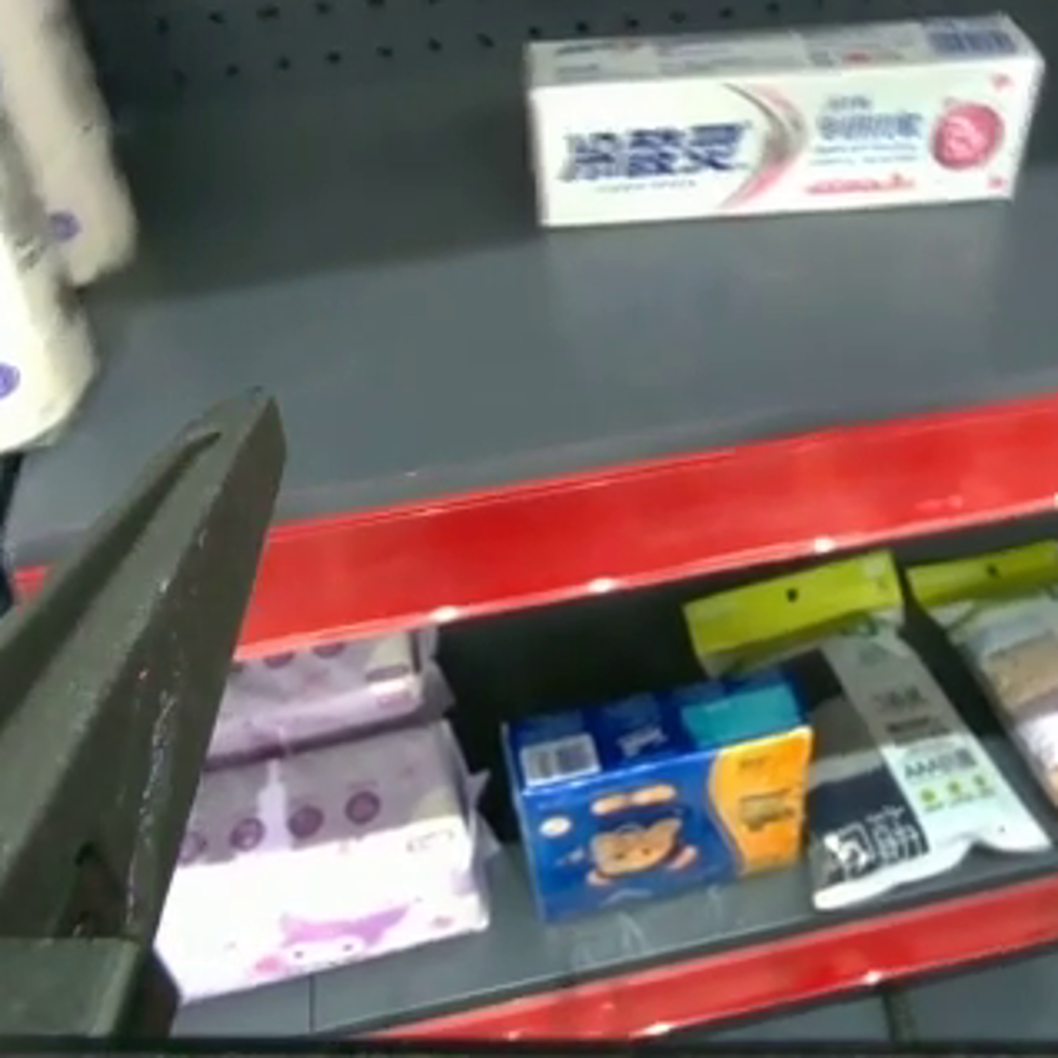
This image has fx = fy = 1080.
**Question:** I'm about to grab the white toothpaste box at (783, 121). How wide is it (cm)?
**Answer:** 6.9 centimetres

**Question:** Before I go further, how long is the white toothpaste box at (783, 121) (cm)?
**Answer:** 19.7 centimetres

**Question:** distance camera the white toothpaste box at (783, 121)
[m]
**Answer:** 0.414 metres

